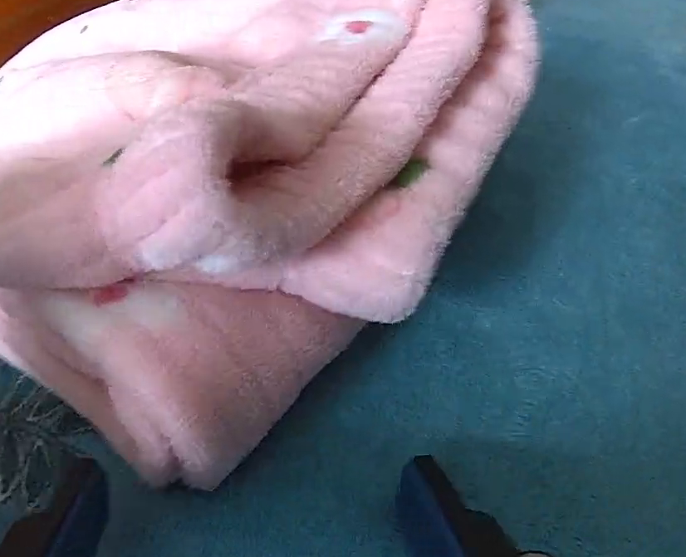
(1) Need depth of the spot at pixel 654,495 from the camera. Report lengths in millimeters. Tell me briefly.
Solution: The spot at pixel 654,495 has a depth from the camera of 107 mm.
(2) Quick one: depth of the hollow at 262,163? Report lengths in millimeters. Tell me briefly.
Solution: The range from the camera to the hollow at 262,163 is 107 mm.
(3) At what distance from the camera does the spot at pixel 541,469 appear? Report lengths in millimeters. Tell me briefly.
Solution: The camera sees the spot at pixel 541,469 at a depth of 117 mm.
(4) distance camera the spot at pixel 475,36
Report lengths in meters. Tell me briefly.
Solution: The spot at pixel 475,36 appears at a camera distance of 0.123 m.
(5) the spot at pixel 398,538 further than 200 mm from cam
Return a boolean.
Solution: false
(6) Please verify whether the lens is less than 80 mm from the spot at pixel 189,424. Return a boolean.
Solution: false
